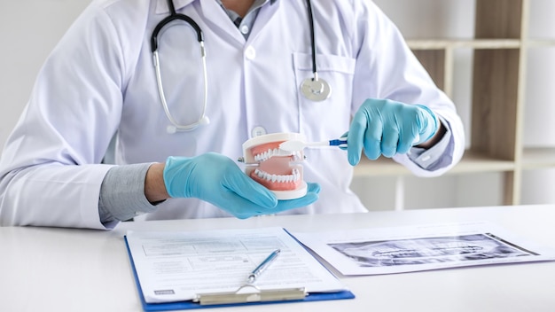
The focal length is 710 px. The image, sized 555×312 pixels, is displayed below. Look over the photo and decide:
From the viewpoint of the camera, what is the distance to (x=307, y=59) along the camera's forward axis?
5.00 ft

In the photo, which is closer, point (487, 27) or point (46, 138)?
point (46, 138)

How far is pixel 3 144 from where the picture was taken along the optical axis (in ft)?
7.66

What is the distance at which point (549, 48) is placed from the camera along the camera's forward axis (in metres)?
2.66

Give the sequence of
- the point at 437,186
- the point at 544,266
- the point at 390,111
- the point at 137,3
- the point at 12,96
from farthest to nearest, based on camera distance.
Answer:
the point at 437,186 > the point at 12,96 > the point at 137,3 > the point at 390,111 > the point at 544,266

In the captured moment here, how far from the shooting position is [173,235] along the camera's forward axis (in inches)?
45.3

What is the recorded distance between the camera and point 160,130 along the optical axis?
56.8 inches

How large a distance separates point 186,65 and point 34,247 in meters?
0.51

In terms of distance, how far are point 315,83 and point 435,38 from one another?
127 cm

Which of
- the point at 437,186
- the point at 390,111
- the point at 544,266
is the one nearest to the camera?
the point at 544,266

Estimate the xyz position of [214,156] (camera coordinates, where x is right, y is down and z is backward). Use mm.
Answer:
(-101, 1, -1146)

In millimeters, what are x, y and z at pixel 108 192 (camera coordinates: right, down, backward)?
(-289, 63, -1212)

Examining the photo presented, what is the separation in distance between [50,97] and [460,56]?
1783 mm

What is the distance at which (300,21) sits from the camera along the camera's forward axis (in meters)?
1.54

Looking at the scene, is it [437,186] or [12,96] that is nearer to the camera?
[12,96]

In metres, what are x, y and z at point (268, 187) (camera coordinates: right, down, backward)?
(-0.01, 0.05, -1.10)

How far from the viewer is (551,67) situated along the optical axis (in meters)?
2.67

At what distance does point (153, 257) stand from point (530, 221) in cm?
69

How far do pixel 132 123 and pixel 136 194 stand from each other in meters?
0.30

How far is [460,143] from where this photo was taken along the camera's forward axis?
1.54 meters

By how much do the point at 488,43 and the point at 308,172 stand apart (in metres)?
1.13

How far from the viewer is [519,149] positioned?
96.3 inches
